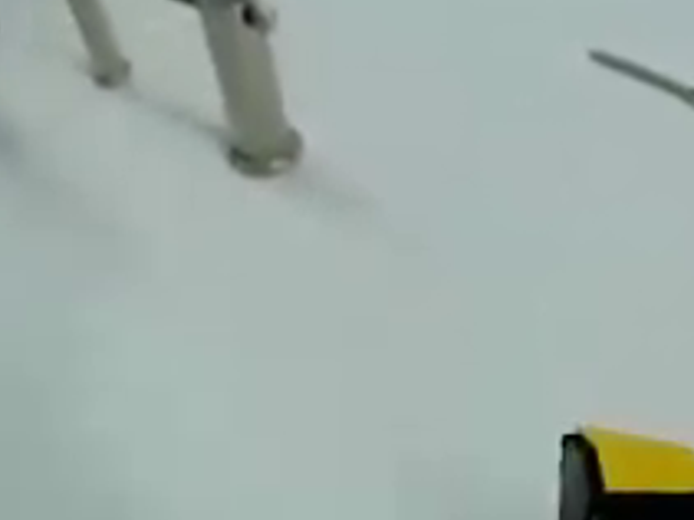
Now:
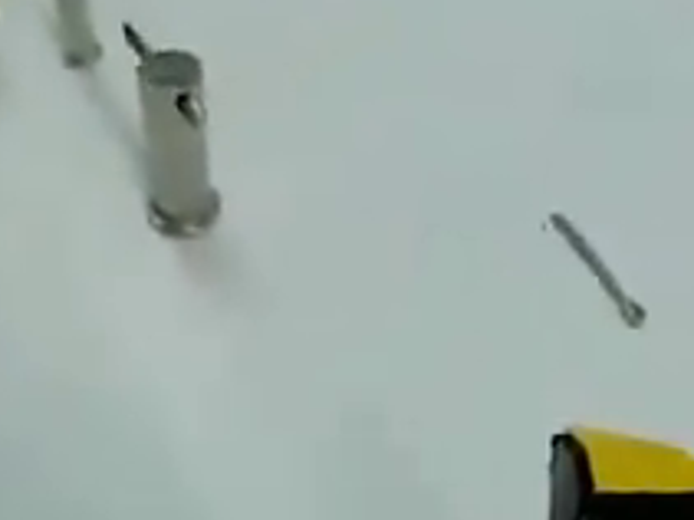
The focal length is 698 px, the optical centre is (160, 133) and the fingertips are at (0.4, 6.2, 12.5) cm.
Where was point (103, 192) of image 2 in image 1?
[177, 162]
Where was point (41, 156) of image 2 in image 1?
[99, 153]
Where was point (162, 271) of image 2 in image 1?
[263, 205]
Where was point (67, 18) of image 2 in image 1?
[91, 42]
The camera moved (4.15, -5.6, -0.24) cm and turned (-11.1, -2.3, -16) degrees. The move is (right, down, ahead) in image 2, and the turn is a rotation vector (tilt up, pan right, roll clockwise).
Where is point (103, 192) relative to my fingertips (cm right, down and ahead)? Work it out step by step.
Same point in image 1: (177, 162)
Lens distortion: small
With the camera's turn undone = (177, 162) rotated by (11.1, 2.3, 16) degrees = (215, 35)
Parallax in y = 35 - 192 = -157 px
Pixels from centre = 35 - 133 = -98 px
Depth = (focal length · move down - pixels from centre · move ahead) / parallax = (698 · (-5.6) - (-98) · (-0.24)) / (-157) = (-3908.8 - 23.52) / (-157) = -3932.32 / (-157) = 25.0 cm
Right of the camera = (x - centre x) · depth / focal length = (103 - 160) · 25.0 / 698 = -2.0 cm
Down from the camera = (y - centre y) · depth / focal length = (192 - 133) · 25.0 / 698 = 2.1 cm
From the fingertips = (right, down, depth) - fingertips = (-2.0, 2.1, 25.0) - (0.4, 6.2, 12.5) = (-2.4, -4.1, 12.5) cm
If I closed now, would that point be between the fingertips? no
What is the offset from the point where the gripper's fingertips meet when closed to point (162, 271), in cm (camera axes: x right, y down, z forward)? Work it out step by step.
Same point in image 1: (263, 205)
Lens distortion: small
With the camera's turn undone = (263, 205) rotated by (11.1, 2.3, 16) degrees = (286, 101)
Parallax in y = 101 - 271 = -170 px
Pixels from centre = 101 - 133 = -32 px
Depth = (focal length · move down - pixels from centre · move ahead) / parallax = (698 · (-5.6) - (-32) · (-0.24)) / (-170) = (-3908.8 - 7.68) / (-170) = -3916.48 / (-170) = 23.0 cm
Right of the camera = (x - centre x) · depth / focal length = (162 - 160) · 23.0 / 698 = 0.1 cm
Down from the camera = (y - centre y) · depth / focal length = (271 - 133) · 23.0 / 698 = 4.5 cm
From the fingertips = (right, down, depth) - fingertips = (0.1, 4.5, 23.0) - (0.4, 6.2, 12.5) = (-0.3, -1.7, 10.5) cm
If I closed now, would that point be between the fingertips? no
